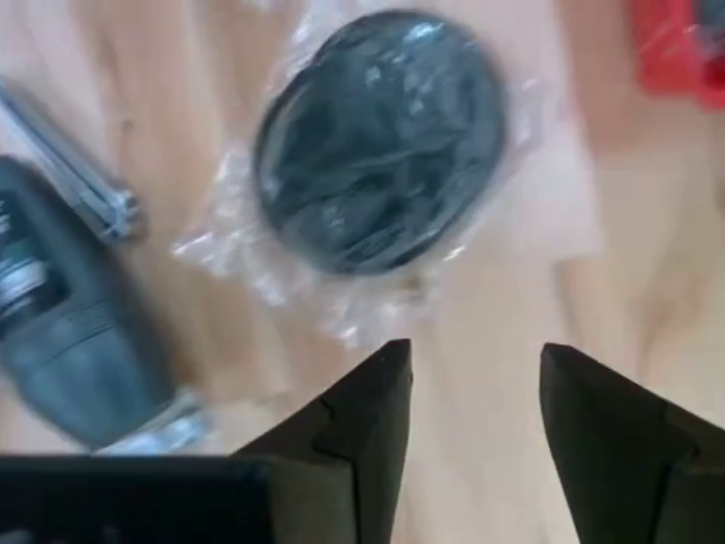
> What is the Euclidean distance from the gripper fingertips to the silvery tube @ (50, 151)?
I'd put it at 18.4 cm.
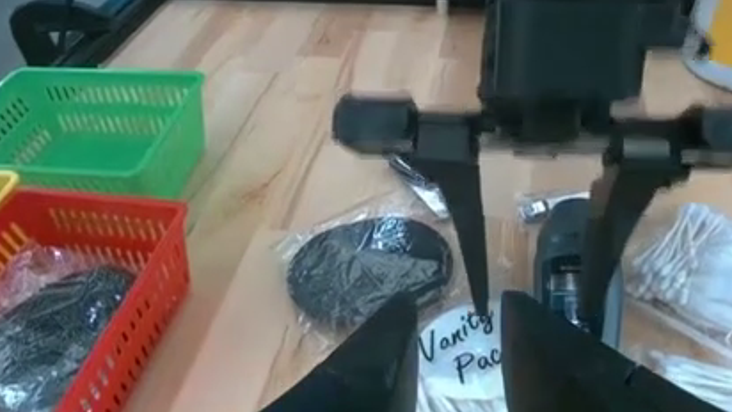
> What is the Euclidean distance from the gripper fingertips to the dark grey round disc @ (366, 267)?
I'd put it at 23.4 cm.
